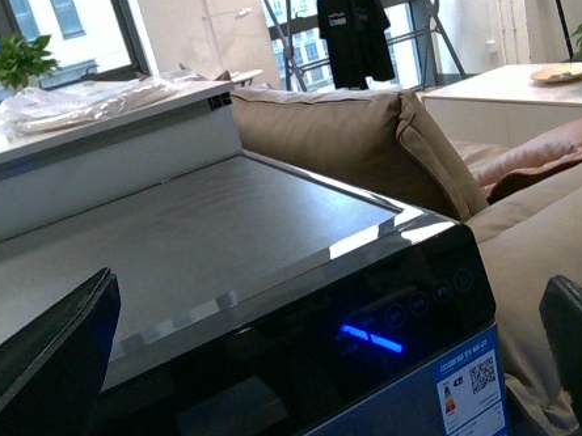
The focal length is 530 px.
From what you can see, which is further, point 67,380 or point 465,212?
point 465,212

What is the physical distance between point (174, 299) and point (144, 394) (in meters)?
0.094

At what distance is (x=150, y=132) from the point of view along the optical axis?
0.736 meters

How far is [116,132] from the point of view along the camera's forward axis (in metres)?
0.713

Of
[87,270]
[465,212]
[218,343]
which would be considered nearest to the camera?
[218,343]

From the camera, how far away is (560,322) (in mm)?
96

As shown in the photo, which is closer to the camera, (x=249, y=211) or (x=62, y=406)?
(x=62, y=406)

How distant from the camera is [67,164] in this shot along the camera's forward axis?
2.275ft

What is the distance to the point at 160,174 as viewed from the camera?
757mm

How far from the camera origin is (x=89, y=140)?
2.295 feet

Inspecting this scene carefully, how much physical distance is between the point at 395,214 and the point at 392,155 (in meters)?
0.344

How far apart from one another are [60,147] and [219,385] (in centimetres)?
48.1

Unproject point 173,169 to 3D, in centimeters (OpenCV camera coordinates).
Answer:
(-17.3, -7.2, 76.6)

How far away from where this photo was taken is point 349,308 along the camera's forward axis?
36.6cm

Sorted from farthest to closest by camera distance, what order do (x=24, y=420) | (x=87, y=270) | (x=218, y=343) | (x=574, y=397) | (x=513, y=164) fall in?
(x=513, y=164) > (x=87, y=270) > (x=218, y=343) > (x=574, y=397) > (x=24, y=420)

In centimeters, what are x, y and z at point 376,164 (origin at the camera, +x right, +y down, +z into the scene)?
(12.7, -8.0, 78.0)

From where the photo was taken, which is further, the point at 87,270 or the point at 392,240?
the point at 87,270

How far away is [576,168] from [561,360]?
2.654 feet

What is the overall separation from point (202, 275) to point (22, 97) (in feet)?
1.911

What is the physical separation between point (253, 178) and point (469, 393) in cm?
37.4

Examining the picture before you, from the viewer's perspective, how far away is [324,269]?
38.0 cm

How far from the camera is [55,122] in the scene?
0.715m

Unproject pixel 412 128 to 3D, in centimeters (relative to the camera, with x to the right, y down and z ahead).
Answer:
(17.1, -12.6, 73.8)
